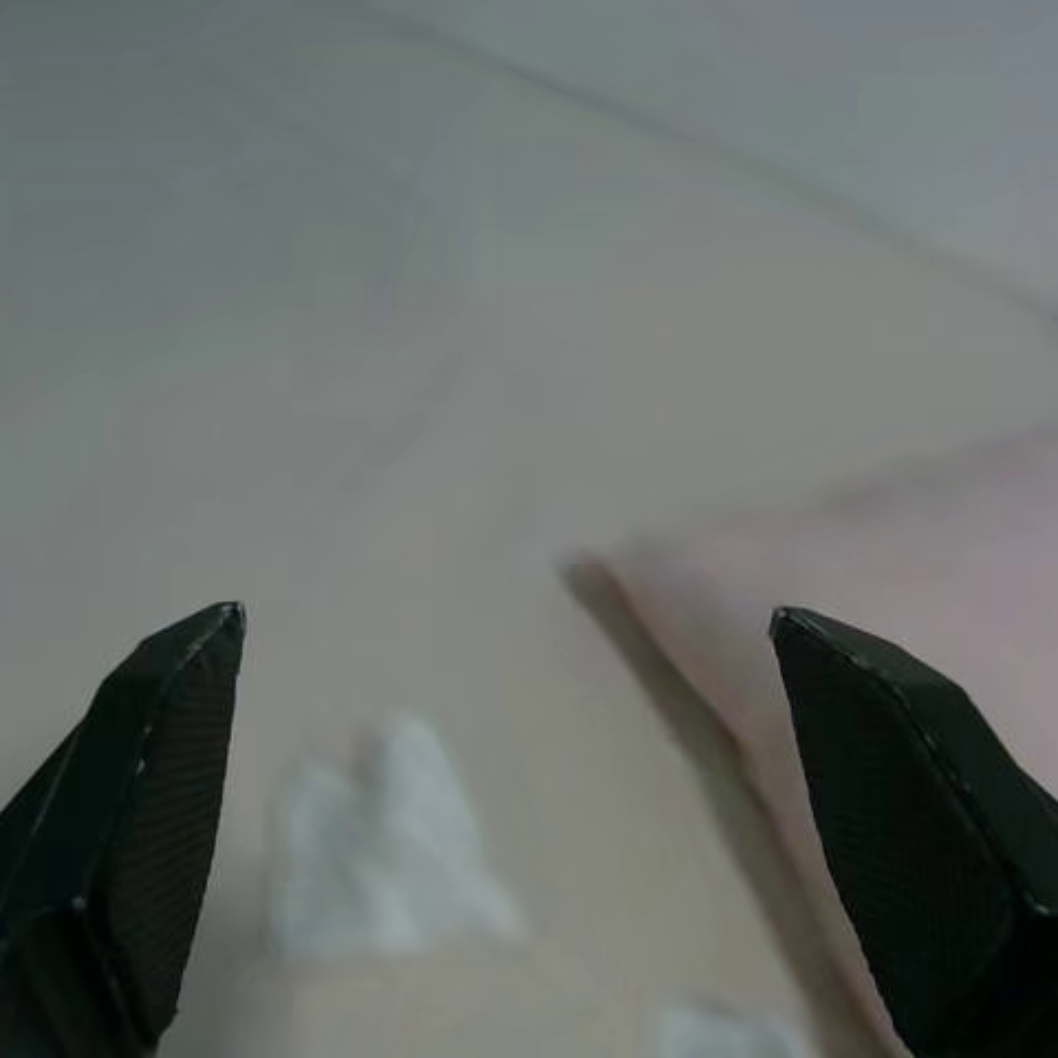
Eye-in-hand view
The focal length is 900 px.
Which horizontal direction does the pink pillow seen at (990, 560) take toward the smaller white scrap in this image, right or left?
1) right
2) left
2) left
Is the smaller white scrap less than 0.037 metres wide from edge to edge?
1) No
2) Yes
1) No
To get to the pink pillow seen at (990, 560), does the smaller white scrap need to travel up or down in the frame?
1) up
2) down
1) up
